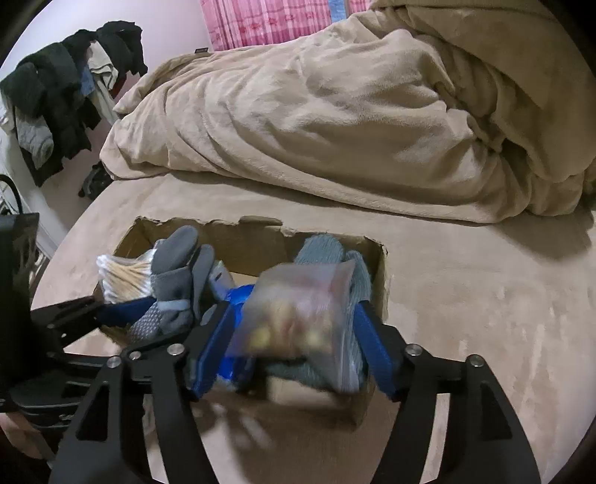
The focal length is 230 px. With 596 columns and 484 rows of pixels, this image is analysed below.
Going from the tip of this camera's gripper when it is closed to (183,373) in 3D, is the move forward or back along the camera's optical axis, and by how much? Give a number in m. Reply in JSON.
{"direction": "back", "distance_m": 0.064}

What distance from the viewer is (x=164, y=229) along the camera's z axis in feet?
0.701

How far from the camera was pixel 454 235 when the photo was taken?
22.7 cm

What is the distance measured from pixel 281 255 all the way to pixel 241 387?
11.4 centimetres

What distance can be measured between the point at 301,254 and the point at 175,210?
0.270 metres

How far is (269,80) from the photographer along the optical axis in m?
0.247

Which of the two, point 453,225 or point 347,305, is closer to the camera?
point 347,305

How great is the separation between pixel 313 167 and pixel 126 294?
0.247 m

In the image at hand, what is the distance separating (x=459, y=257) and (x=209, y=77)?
46.6cm

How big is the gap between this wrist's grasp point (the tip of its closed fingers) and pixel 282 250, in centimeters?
6.3

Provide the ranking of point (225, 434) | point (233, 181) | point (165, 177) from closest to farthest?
point (225, 434) → point (233, 181) → point (165, 177)

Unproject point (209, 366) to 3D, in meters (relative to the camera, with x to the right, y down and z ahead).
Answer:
(-0.032, 0.046, 0.074)

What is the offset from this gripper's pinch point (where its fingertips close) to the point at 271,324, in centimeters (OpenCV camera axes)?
(-1.3, 0.5, -1.5)

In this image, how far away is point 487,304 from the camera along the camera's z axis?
16.4 centimetres

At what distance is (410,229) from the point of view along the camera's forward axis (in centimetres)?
24.1

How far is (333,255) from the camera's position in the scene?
14.5 cm

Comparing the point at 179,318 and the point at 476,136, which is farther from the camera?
the point at 476,136

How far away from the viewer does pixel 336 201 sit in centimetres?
28.4

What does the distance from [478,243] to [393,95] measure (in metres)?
0.195

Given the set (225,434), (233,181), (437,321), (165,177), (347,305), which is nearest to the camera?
(347,305)

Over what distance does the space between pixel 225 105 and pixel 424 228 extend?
312mm

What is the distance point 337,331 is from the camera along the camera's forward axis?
10.0 centimetres

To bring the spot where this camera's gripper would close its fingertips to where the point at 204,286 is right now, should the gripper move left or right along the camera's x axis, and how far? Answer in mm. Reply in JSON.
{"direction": "left", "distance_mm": 71}

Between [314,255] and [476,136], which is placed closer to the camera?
[314,255]

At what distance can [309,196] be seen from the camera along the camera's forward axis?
29.8cm

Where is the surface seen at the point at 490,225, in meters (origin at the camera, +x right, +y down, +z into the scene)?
(0.266, -0.026, 0.226)

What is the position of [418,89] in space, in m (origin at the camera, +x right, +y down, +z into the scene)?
(0.128, -0.161, 0.172)
